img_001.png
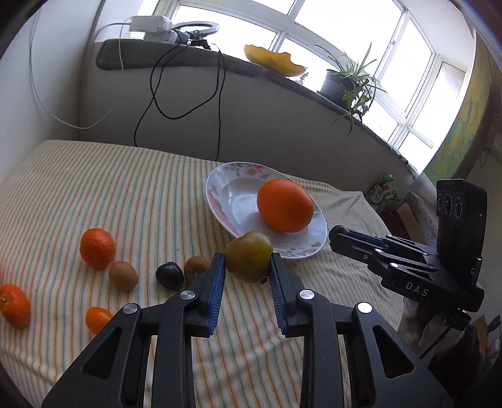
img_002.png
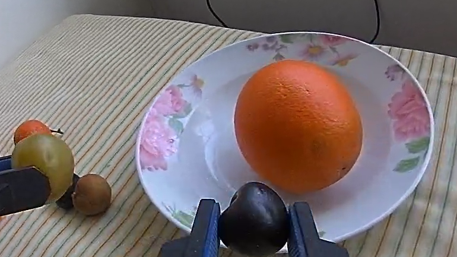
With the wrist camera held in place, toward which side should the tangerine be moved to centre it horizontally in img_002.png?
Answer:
Left.
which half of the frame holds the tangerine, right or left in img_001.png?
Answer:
Left.
